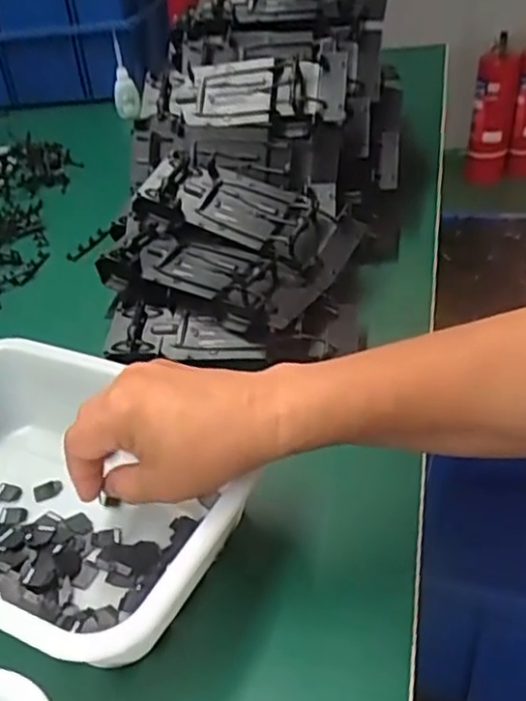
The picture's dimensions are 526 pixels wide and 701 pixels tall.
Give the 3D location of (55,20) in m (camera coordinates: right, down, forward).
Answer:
(-0.319, -0.501, 1.112)

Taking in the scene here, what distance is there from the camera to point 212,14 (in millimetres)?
774

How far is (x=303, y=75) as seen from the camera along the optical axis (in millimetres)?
691

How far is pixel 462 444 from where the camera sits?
0.364m

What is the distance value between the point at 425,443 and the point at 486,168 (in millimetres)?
2526

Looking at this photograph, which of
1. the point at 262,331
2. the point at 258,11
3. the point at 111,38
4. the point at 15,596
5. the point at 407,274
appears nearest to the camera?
the point at 15,596

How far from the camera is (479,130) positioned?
2604 mm

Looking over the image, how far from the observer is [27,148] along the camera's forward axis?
96.1 centimetres

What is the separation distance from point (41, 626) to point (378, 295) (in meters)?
0.406

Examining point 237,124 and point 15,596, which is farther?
point 237,124

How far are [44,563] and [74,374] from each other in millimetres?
135

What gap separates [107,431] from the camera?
1.122 ft

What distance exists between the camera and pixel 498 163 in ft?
8.813

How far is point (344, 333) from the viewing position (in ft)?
1.808

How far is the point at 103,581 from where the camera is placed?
15.17 inches

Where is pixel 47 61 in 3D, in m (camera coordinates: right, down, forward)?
(-0.345, -0.459, 1.153)

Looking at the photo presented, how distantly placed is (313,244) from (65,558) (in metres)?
0.338

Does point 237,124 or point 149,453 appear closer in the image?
point 149,453

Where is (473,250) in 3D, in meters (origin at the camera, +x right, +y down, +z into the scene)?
(0.455, -0.213, 1.597)

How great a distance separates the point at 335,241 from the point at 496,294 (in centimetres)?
91.3

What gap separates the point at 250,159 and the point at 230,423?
401 millimetres

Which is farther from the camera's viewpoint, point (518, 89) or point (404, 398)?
point (518, 89)

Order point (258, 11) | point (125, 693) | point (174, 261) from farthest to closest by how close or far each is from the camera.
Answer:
point (258, 11) > point (174, 261) > point (125, 693)
